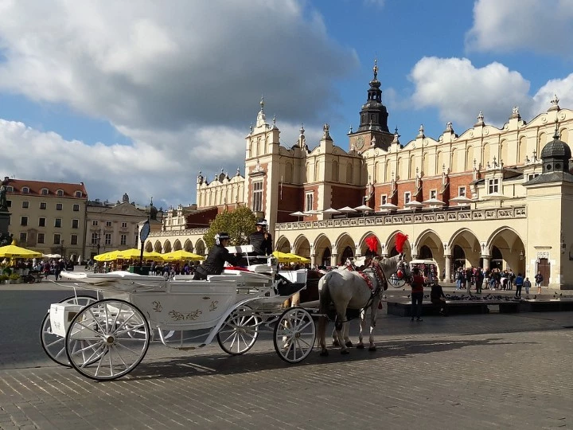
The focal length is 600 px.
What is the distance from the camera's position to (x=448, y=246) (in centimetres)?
3859

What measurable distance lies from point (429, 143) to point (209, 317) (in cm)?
4658

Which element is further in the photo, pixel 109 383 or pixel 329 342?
pixel 329 342

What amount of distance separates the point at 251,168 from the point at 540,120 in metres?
28.7

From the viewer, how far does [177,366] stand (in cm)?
841

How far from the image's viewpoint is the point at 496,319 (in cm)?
1694

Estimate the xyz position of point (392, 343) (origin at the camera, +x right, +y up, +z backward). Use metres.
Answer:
(2.00, -2.42, -11.35)

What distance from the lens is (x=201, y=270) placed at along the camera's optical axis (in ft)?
29.7

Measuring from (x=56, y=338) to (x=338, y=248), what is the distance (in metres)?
38.2

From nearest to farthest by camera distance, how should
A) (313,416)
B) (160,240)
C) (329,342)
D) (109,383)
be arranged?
(313,416) < (109,383) < (329,342) < (160,240)

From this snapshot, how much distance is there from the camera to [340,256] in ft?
162

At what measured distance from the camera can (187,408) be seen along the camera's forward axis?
6.07 meters

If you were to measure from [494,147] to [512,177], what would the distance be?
5.12m

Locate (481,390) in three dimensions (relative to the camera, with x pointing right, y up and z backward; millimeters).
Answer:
(2305, -2079, -7137)

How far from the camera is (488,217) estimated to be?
119ft

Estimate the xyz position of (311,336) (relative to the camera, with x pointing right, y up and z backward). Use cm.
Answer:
(39, -187, -927)

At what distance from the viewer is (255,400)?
6430 millimetres

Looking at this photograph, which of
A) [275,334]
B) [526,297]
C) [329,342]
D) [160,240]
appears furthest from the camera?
[160,240]

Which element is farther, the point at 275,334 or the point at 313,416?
the point at 275,334

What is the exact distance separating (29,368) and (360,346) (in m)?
5.27

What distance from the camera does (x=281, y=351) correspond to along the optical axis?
350 inches

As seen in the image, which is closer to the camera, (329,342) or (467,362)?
(467,362)

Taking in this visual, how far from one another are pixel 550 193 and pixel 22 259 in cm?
3615
